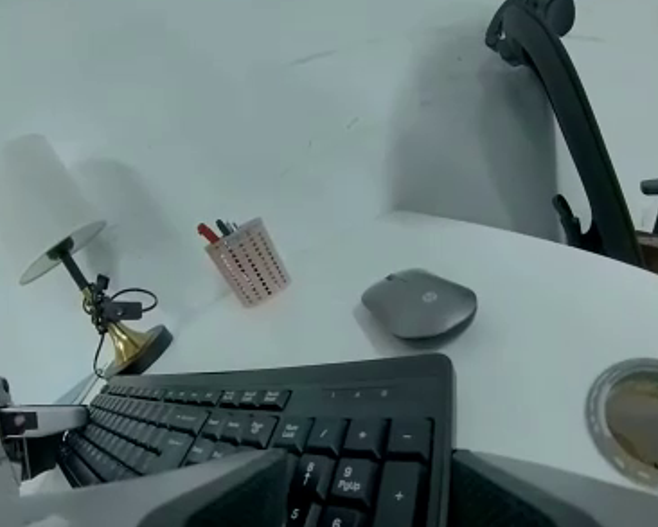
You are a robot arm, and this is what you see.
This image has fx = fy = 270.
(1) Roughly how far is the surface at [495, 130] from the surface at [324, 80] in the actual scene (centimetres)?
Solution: 38.1 centimetres
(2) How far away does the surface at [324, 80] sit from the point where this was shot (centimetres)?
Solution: It's about 44.9 centimetres away.
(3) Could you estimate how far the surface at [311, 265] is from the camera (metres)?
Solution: Maybe 0.419 metres.
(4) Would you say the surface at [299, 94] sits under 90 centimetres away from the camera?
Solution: Yep.
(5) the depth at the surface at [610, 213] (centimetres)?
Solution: I'd estimate 24.6 centimetres.
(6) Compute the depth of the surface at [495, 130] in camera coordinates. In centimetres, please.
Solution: Estimated at 53.0 centimetres.
